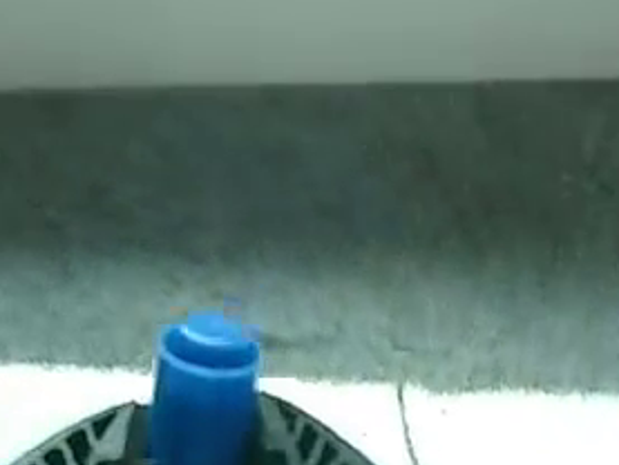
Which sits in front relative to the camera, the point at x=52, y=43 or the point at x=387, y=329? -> The point at x=387, y=329.
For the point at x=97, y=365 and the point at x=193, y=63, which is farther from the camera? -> The point at x=193, y=63.
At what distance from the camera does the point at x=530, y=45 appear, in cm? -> 45.3 cm.
